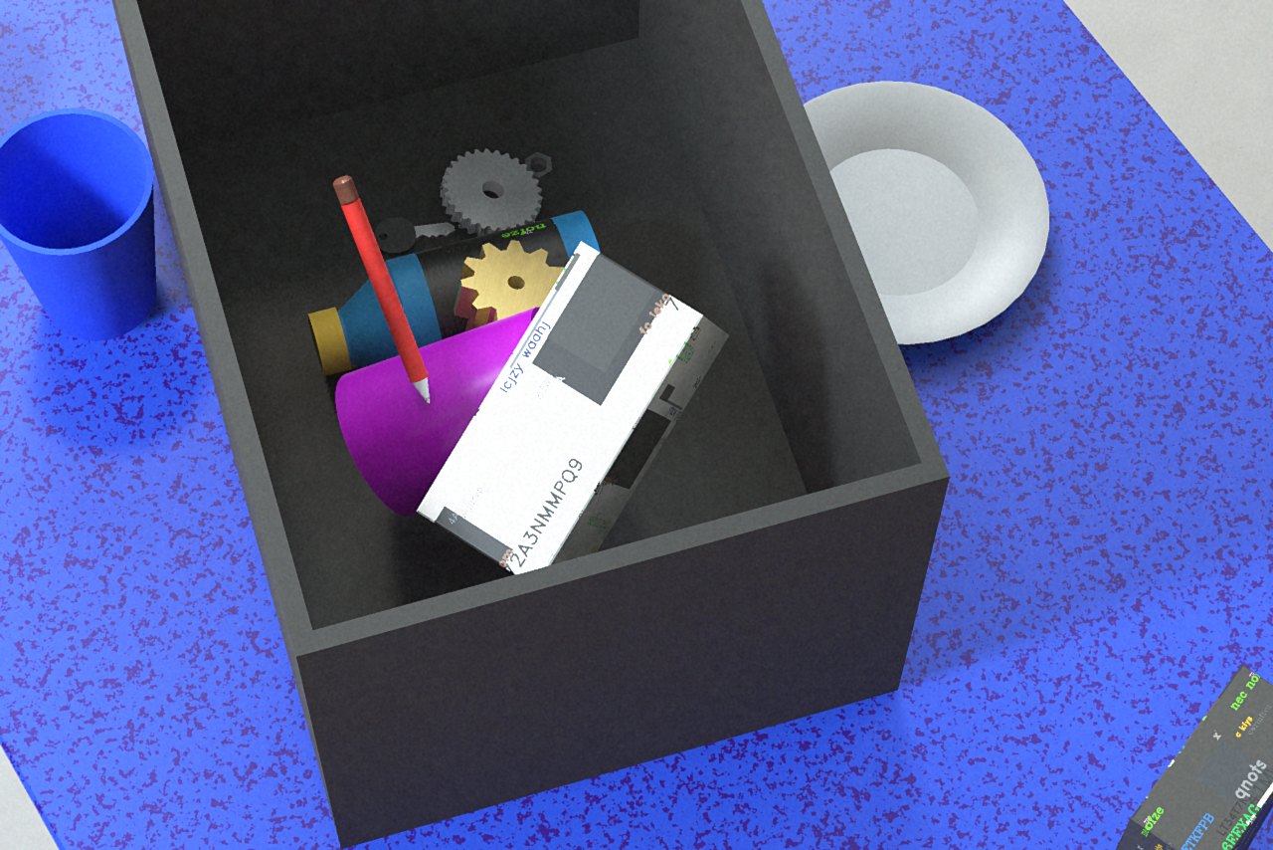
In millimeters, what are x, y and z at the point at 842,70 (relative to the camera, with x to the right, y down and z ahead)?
(104, -179, 1491)

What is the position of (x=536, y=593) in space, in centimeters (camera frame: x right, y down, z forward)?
(-3.8, 6.4, 112.1)

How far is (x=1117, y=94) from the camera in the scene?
1.49 metres

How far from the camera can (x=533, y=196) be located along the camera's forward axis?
144.0cm

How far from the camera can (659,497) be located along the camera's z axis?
137.7 cm

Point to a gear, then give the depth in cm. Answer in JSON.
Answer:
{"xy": [503, 284], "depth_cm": 132.9}

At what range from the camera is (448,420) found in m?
1.28

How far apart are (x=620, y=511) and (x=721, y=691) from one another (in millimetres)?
90

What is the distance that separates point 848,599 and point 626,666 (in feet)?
0.32

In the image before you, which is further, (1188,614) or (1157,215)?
(1157,215)

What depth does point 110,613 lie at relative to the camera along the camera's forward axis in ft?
4.43

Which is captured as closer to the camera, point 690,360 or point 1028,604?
point 690,360

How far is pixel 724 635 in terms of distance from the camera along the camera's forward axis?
1.22 m

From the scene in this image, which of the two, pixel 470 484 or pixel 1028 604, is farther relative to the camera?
pixel 1028 604

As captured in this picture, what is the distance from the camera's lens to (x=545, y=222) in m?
1.38

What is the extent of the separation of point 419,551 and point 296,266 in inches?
6.48

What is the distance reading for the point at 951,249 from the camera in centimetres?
143.9

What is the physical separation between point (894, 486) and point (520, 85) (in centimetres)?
42.2
